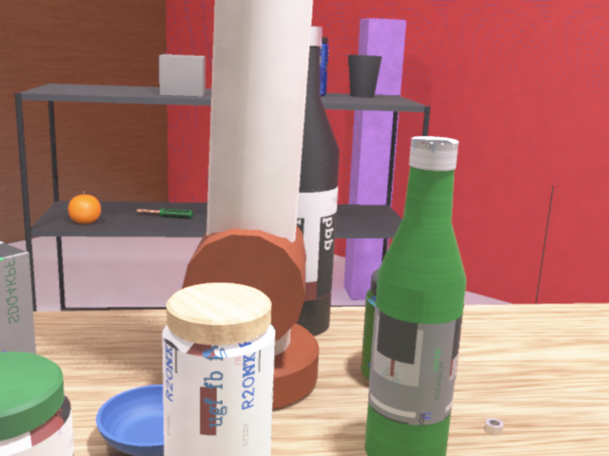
**Quick check: how far is the jar at pixel [218, 371] from the nut at pixel [494, 427]?**
Approx. 0.260 m

**Quick check: how far is the bottle at pixel [418, 314] from pixel [436, 161]?**
Approx. 0.100 m

**Quick check: how far is pixel [75, 424] from pixel [579, 174]?**
Approx. 2.421 m

**Quick check: how far is pixel [284, 223] from pixel [184, 312]?**
Approx. 0.177 m

**Quick check: how far is pixel [573, 2] from pixel [136, 389]?**
Approx. 2.436 m

**Estimate depth: the nut at pixel [494, 427].**
Approx. 0.524 m

**Need to know if the bottle at pixel [418, 314] is further from the camera than the jar at pixel [218, 371].**
Yes

